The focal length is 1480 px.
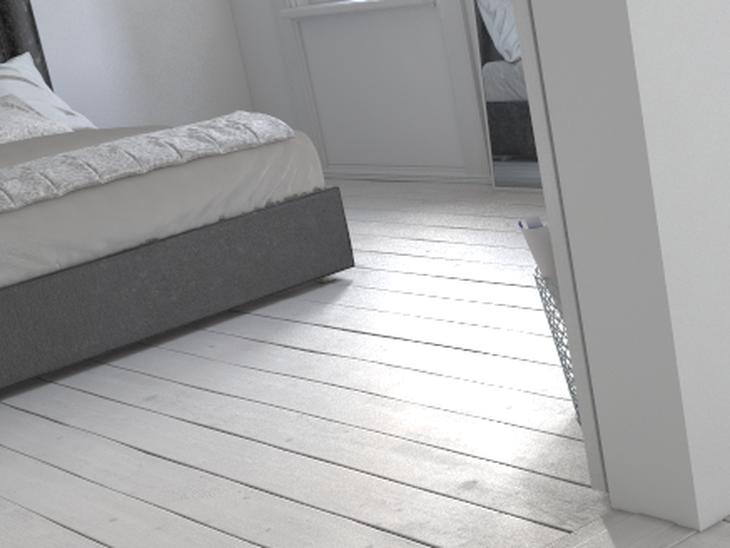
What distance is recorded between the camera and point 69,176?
4.56 m

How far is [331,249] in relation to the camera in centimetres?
506

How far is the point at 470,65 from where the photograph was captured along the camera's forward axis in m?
6.28

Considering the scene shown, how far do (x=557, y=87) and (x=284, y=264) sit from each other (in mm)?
2477

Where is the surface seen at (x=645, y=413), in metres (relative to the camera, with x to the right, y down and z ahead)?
(0.50, 0.25, 2.62)

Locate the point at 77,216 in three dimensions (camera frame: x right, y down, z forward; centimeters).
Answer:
(-85, -17, 451)

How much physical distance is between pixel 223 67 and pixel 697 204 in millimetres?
5402

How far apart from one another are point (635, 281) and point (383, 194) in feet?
13.5

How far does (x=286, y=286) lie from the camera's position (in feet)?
16.3

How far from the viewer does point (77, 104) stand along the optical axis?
725 centimetres

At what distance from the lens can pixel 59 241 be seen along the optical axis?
4470mm

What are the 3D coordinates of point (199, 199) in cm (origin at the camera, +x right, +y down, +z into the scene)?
(-51, -23, 472)

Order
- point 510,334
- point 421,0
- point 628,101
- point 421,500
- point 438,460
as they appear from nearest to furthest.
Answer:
point 628,101, point 421,500, point 438,460, point 510,334, point 421,0

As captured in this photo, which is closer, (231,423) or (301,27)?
(231,423)

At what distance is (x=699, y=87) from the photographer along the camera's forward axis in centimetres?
250

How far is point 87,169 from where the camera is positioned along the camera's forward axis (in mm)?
4599

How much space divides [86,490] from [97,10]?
166 inches

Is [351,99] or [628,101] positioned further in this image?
[351,99]

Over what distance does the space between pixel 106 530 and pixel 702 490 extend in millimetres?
1324

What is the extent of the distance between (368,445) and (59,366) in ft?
4.73

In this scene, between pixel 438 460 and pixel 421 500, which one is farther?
pixel 438 460

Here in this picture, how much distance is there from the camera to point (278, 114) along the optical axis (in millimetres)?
7630

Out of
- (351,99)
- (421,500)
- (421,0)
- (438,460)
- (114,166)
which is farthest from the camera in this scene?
(351,99)
